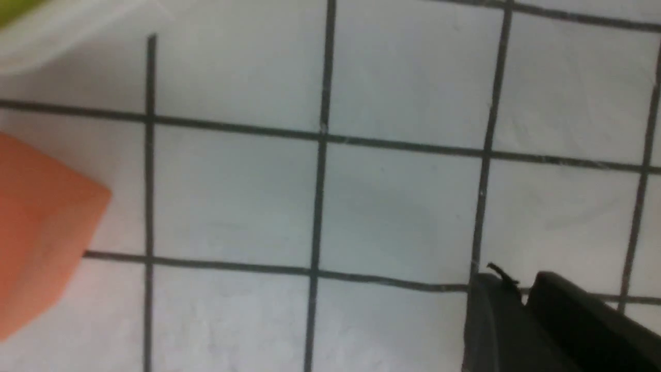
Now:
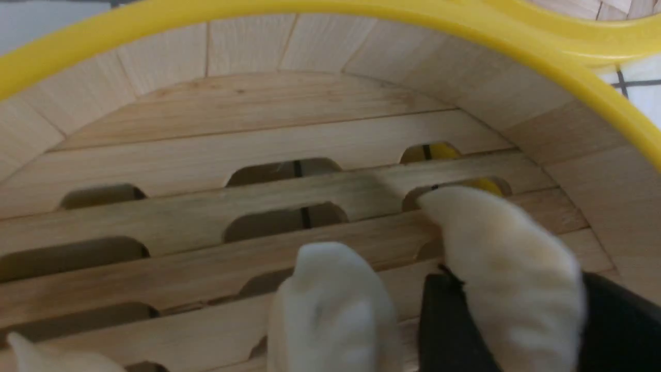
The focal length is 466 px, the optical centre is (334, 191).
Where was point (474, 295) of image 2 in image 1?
moved
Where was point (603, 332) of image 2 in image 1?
on the gripper
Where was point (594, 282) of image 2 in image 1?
on the gripper
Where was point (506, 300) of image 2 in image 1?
out of view
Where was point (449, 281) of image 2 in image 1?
on the gripper
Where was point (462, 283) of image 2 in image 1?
on the gripper
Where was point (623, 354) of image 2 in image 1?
on the gripper
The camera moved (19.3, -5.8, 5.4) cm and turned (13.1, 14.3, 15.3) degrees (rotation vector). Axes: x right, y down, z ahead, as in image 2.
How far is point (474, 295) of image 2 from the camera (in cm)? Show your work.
In image 1: it moved, so can't triangulate
Depth ≈ 10.1 cm
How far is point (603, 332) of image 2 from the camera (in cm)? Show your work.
In image 1: it moves with the camera, so can't triangulate
Depth ≈ 9.9 cm
